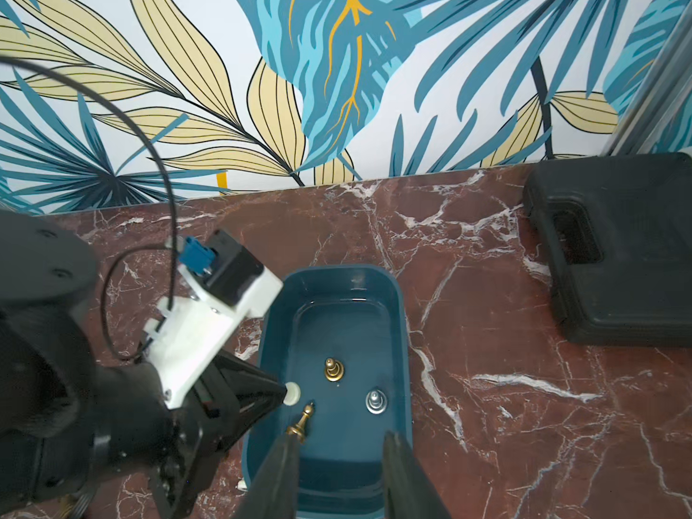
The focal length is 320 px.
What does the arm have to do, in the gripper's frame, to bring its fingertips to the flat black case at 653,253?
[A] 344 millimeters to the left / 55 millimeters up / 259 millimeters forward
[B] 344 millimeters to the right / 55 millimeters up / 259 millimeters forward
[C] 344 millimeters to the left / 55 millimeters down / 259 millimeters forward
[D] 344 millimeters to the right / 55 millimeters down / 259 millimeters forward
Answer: [D]
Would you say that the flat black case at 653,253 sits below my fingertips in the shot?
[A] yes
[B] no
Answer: [B]
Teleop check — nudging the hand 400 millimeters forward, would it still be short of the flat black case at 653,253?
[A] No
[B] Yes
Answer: [A]
